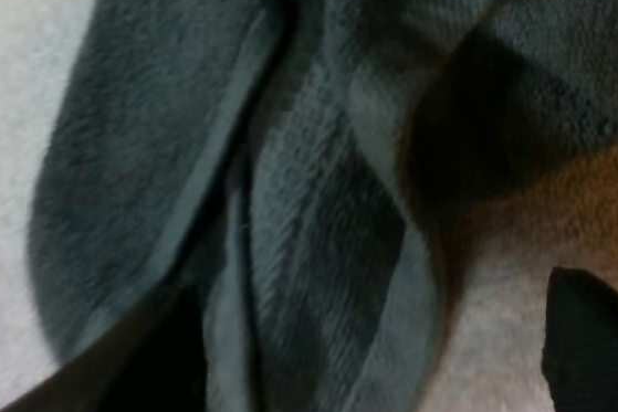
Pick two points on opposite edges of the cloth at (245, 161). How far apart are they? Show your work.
Actual size ~ 17.5 cm
Endpoints: (45, 161), (569, 161)
Size in the image = 569 - 45 = 524 px
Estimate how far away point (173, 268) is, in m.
0.21
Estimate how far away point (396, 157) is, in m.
0.18
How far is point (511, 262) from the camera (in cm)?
19.6
